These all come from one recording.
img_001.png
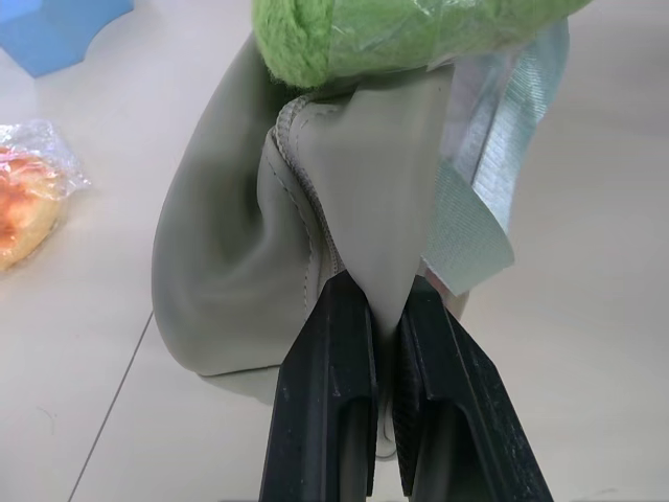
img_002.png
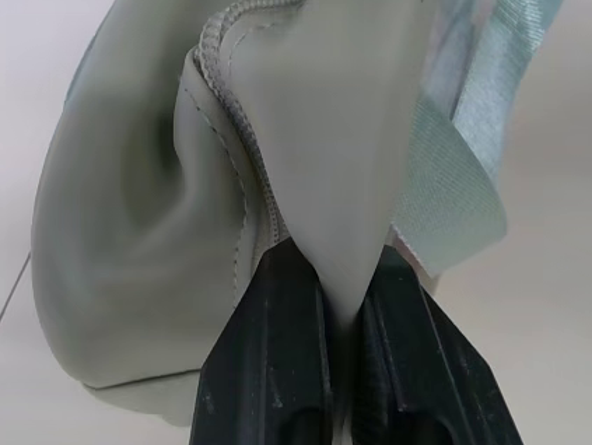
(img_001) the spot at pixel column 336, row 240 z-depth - 8.0 cm
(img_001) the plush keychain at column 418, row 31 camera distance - 7.0 cm
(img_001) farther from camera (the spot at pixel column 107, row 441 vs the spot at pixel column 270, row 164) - the spot at pixel column 107, row 441
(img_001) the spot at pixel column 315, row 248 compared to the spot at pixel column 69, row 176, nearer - the spot at pixel column 315, row 248
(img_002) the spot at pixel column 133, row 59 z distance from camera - 10.1 cm
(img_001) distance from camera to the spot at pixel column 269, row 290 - 10.6 cm
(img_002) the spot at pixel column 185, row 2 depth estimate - 10.4 cm
